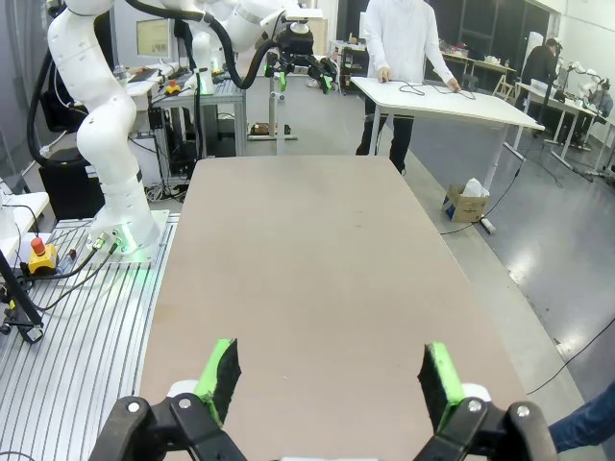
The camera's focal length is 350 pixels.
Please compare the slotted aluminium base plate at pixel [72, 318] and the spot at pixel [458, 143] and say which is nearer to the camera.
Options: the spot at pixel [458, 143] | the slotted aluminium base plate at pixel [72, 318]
the slotted aluminium base plate at pixel [72, 318]
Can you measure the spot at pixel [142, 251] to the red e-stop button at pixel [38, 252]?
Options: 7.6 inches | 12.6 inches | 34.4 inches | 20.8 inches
12.6 inches
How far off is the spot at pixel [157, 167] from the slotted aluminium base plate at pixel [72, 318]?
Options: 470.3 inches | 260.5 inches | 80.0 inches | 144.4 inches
80.0 inches
